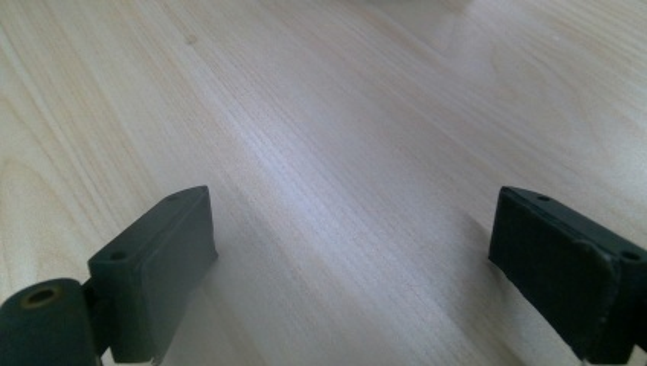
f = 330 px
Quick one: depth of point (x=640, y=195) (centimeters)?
11.0
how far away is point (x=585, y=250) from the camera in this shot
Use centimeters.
6.0
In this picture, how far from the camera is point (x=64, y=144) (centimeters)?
11.9
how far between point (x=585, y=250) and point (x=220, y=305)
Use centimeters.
8.7
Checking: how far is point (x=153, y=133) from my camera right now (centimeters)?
12.2
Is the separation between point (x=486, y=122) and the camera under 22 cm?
yes
